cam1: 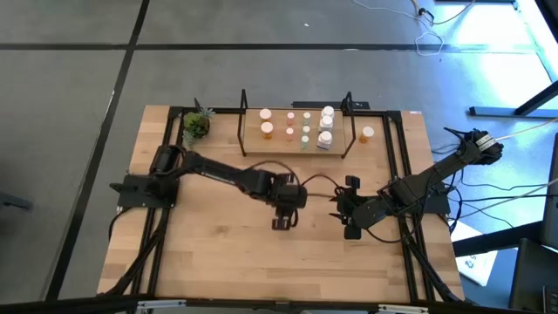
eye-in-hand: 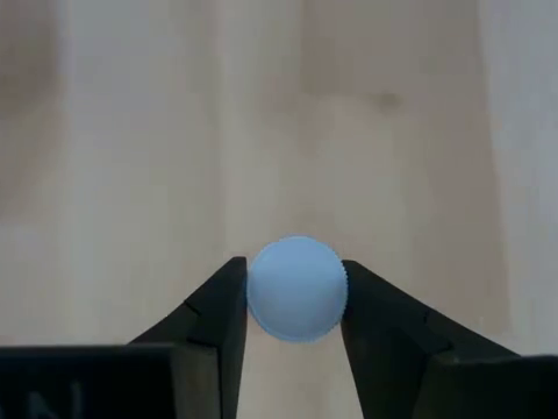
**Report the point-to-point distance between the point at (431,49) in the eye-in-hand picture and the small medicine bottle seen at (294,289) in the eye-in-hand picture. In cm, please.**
16.9

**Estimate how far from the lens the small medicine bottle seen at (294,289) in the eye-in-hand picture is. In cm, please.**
9.2

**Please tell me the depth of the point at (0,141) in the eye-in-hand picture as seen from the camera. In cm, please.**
21.0

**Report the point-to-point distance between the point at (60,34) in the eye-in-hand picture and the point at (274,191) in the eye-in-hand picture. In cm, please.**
15.5

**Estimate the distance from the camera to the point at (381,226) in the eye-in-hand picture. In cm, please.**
19.5

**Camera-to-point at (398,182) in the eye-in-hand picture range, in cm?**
19.6

